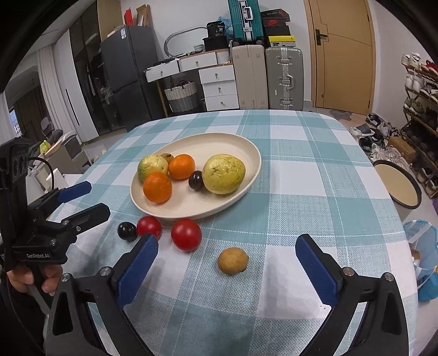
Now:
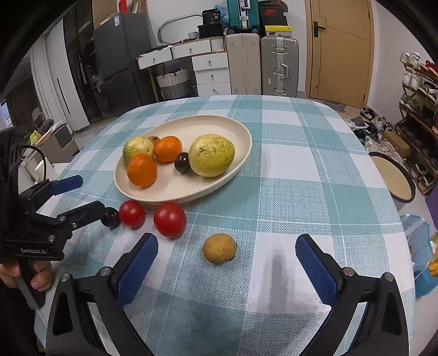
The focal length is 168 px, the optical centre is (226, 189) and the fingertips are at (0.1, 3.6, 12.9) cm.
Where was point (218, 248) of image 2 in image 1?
[231, 260]
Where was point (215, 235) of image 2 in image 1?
[229, 249]
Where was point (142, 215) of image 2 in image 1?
[159, 230]
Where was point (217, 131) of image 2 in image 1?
[228, 149]
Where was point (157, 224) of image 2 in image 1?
[174, 239]
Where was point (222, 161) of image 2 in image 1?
[234, 180]
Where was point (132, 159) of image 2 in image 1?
[148, 177]
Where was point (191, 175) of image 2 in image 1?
[204, 192]
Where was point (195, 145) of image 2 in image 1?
[208, 165]
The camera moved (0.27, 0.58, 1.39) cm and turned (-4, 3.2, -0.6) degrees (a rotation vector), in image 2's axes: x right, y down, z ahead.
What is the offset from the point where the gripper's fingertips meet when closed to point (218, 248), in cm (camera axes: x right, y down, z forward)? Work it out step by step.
Match in image 1: (231, 260)
Lens distortion: small
Without the rotation = (231, 260) rotated by (4, -3.2, 0.6) degrees = (221, 247)
Parallax in x = 221 − 218 = 3 px, too small to triangulate
Depth ≈ 11.8 cm
Right of the camera ≈ -0.7 cm
Down from the camera ≈ 4.3 cm
Offset = (right, down, depth) − fingertips = (-0.7, 4.3, 11.8) − (0.1, 3.6, 12.9) = (-0.8, 0.7, -1.1) cm
Between the fingers? yes
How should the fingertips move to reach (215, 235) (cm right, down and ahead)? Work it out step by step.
Match in image 1: (229, 249)
Lens distortion: small
Without the rotation = (229, 249) rotated by (4, -3.2, 0.6) degrees = (219, 236)
Parallax in x = 219 − 215 = 4 px, too small to triangulate
Depth ≈ 12.8 cm
Right of the camera = (x − centre x) × depth ÷ focal length = (215 − 226) × 12.8 ÷ 168 = -0.8 cm
Down from the camera = (y − centre y) × depth ÷ focal length = (235 − 189) × 12.8 ÷ 168 = 3.5 cm
Offset = (right, down, depth) − fingertips = (-0.8, 3.5, 12.8) − (0.1, 3.6, 12.9) = (-0.9, -0.1, -0.1) cm
Between the fingers? yes
